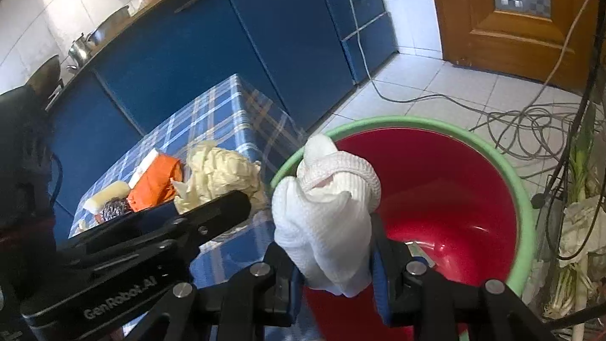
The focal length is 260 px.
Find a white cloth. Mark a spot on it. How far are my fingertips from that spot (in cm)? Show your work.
Where the fingertips would meet: at (338, 224), depth ≈ 12.9 cm
White cloth: at (321, 209), depth ≈ 8.5 cm
Forward = object depth - fingertip depth = 8.5 - 12.9 = -4.4 cm
Right of the fingertips ≈ -0.6 cm
Down from the fingertips ≈ -1.7 cm
Straight-line distance = √(forward² + right² + down²) = √((-4.4)² + (-0.6)² + (-1.7)²) = 4.8 cm
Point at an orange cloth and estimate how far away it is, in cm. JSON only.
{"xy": [154, 189], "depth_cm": 26.1}
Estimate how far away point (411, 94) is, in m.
1.143
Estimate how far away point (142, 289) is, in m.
0.062
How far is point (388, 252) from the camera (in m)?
0.089
